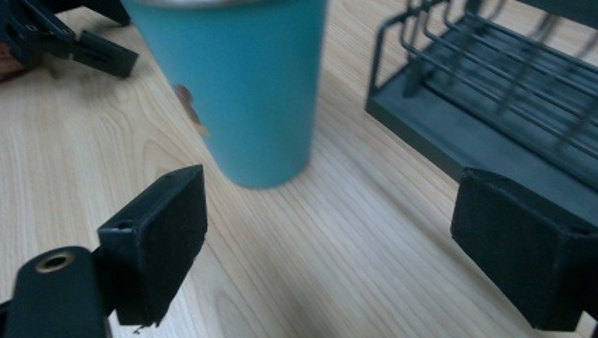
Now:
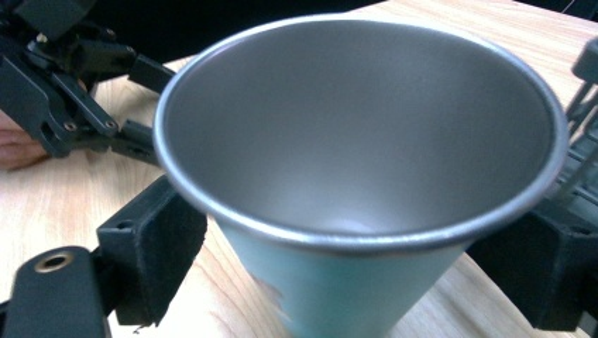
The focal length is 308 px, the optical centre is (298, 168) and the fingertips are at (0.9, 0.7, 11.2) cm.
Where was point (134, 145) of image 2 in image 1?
[92, 53]
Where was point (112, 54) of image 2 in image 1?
out of view
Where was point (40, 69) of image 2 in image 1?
out of view
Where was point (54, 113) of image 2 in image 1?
[15, 15]
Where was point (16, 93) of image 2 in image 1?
out of view
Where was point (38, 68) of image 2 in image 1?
out of view
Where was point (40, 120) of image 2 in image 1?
[3, 23]
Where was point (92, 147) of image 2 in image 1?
[53, 52]
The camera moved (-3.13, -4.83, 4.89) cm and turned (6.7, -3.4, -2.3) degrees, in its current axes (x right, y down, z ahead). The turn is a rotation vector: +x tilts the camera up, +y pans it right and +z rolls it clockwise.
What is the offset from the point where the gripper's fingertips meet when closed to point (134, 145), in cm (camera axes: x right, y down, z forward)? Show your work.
Same point in image 1: (92, 53)
Lens distortion: small
With the camera's turn undone = (92, 53) rotated by (-6.7, 3.4, 2.3) degrees = (128, 89)
Disparity in y = 89 − 145 = -56 px
Pixels from centre = 89 − 168 = -79 px
Depth = (focal length × move down − pixels from centre × move ahead) / disparity = (308 × (-4.83) − (-79) × 4.89) / (-56) = (-1487.64 − (-386.31)) / (-56) = -1101.33 / (-56) = 19.7 cm
Right of the camera = (x − centre x) × depth / focal length = (134 − 298) × 19.7 / 308 = -10.5 cm
Down from the camera = (y − centre y) × depth / focal length = (145 − 168) × 19.7 / 308 = -1.5 cm
From the fingertips = (right, down, depth) − fingertips = (-10.5, -1.5, 19.7) − (0.9, 0.7, 11.2) = (-11.4, -2.2, 8.5) cm
Between the fingers? no
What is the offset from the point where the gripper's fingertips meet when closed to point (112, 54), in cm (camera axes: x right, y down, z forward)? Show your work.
Same point in image 1: out of view, so can't triangulate
Estimated depth ≈ 23.2 cm
Right of the camera ≈ -14.2 cm
Down from the camera ≈ -8.7 cm
From the fingertips = (right, down, depth) − fingertips = (-14.2, -8.7, 23.2) − (0.9, 0.7, 11.2) = (-15.1, -9.4, 12.0) cm
Between the fingers? no
